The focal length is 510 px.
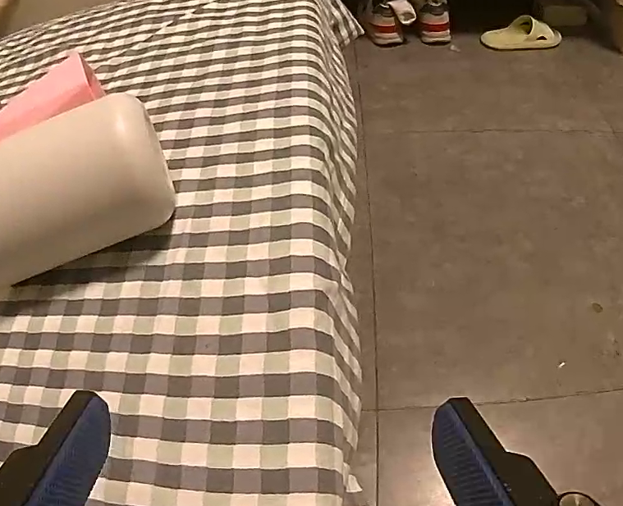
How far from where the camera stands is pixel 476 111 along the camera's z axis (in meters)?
1.065

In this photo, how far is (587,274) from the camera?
2.545ft

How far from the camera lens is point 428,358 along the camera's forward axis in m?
0.727

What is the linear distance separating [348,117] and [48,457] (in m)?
0.320

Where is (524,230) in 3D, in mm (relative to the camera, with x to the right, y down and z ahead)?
(382, -41, 849)

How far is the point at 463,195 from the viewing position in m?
0.916

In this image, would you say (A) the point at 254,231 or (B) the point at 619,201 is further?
(B) the point at 619,201

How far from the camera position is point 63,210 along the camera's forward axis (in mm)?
196

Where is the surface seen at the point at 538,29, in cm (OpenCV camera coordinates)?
(63.5, -61.2, 120.0)

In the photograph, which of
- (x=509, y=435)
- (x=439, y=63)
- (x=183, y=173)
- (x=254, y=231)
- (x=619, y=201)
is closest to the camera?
(x=254, y=231)

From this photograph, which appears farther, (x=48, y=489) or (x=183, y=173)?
(x=183, y=173)

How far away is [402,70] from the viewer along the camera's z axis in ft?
3.898

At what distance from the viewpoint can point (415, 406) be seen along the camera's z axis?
0.684 metres

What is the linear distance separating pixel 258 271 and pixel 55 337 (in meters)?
0.099

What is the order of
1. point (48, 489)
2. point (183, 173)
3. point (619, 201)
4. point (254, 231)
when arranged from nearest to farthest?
point (48, 489), point (254, 231), point (183, 173), point (619, 201)

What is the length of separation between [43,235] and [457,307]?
67.9 centimetres

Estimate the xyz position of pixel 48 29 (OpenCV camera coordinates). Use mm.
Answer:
(-270, -237, 440)

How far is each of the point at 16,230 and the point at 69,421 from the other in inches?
5.29

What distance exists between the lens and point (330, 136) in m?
0.286

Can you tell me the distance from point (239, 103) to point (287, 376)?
0.182 m

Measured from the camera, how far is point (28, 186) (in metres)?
0.190

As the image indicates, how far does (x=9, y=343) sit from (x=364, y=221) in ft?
2.434

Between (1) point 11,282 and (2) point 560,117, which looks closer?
(1) point 11,282
